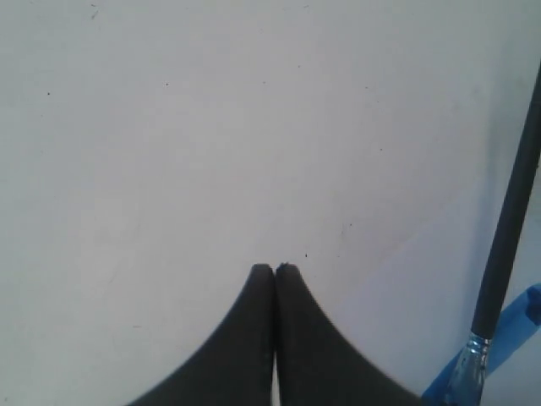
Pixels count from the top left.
### How far is pixel (174,81) from me, looking through this camera?
The depth is 343mm.

### What is the distance between the camera and pixel (168,326)?
Its depth is about 268mm.

### Let me know the depth of pixel (412,138).
Looks like 356mm.

### Need depth of pixel (379,23) from the camera.
406mm or so.

### Which object lies further away from the lens, pixel (220,307) or pixel (60,96)?
Pixel (60,96) is further away.

